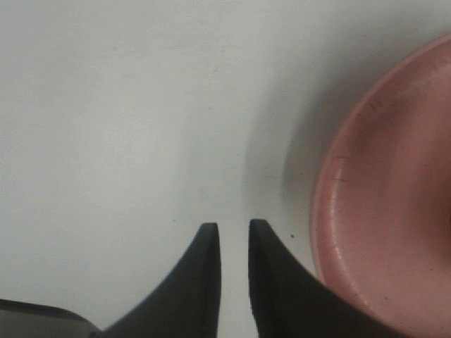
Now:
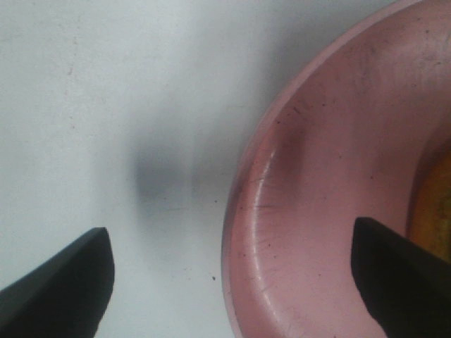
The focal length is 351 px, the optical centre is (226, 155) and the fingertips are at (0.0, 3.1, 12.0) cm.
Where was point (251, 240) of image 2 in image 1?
[331, 206]
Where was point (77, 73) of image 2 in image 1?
[220, 71]
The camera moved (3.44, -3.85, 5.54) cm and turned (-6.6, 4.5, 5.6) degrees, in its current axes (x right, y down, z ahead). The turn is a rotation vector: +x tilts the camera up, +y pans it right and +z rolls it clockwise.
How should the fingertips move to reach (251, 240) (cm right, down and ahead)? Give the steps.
Match in image 1: (331, 206)
Lens distortion: small
Without the rotation = (331, 206) rotated by (6.6, -4.5, -5.6) degrees = (303, 156)
Disparity in y = 156 - 240 = -84 px
Pixels from centre = 156 - 155 = 1 px
Depth = (focal length * move down - pixels from centre * move ahead) / disparity = (351 * (-3.85) - 1 * 5.54) / (-84) = (-1351.35 - 5.54) / (-84) = -1356.89 / (-84) = 16.2 cm
Right of the camera = (x - centre x) * depth / focal length = (251 - 226) * 16.2 / 351 = 1.2 cm
Down from the camera = (y - centre y) * depth / focal length = (240 - 155) * 16.2 / 351 = 3.9 cm
Offset = (right, down, depth) - fingertips = (1.2, 3.9, 16.2) - (0.0, 3.1, 12.0) = (1.2, 0.8, 4.2) cm
Would the fingertips close on that exact spot? no
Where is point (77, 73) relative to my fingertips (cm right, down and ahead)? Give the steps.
Match in image 1: (220, 71)
Lens distortion: small
Without the rotation = (220, 71) rotated by (6.6, -4.5, -5.6) degrees = (181, 29)
Disparity in x = 181 - 77 = 104 px
Pixels from centre = 181 - 226 = -45 px
Depth = (focal length * move right - pixels from centre * move ahead) / disparity = (351 * 3.44 - (-45) * 5.54) / 104 = (1207.44 - (-249.3)) / 104 = 1456.74 / 104 = 14.0 cm
Right of the camera = (x - centre x) * depth / focal length = (77 - 226) * 14.0 / 351 = -5.9 cm
Down from the camera = (y - centre y) * depth / focal length = (73 - 155) * 14.0 / 351 = -3.3 cm
Offset = (right, down, depth) - fingertips = (-5.9, -3.3, 14.0) - (0.0, 3.1, 12.0) = (-5.9, -6.4, 2.0) cm
Would the fingertips close on that exact spot? no
